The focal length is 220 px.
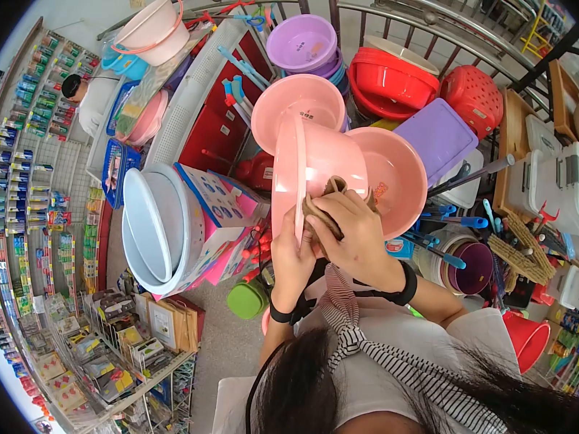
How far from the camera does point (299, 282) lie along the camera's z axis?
309 mm

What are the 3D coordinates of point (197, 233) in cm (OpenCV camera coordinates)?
(-25.5, 4.6, 58.0)

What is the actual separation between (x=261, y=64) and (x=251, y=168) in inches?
27.93

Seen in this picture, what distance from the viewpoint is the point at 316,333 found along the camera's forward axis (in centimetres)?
27.9

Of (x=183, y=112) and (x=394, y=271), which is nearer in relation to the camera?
(x=394, y=271)

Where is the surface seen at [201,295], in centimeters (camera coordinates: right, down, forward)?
(-69.8, 62.2, 157.4)

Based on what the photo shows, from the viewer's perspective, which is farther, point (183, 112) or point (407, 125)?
point (183, 112)

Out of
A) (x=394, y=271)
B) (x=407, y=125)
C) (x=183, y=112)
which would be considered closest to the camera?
(x=394, y=271)

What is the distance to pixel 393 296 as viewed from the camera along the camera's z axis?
25.7 centimetres

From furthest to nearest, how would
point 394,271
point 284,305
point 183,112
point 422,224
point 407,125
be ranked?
point 422,224
point 183,112
point 407,125
point 284,305
point 394,271

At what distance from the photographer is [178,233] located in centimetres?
52.6

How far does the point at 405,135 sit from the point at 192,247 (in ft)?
2.822

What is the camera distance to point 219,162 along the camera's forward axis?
1.167m

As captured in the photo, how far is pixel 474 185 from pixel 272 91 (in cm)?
102.2

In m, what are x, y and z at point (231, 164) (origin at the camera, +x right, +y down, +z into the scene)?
(-0.373, -0.337, 1.360)

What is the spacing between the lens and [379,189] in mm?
718

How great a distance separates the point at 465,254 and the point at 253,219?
34.63 inches

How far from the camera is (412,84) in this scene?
24.96 inches

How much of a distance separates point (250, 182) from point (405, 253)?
3.622 feet

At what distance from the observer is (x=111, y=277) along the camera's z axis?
6.422ft

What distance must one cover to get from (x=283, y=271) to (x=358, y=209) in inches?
5.30

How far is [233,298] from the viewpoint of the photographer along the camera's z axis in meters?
1.261
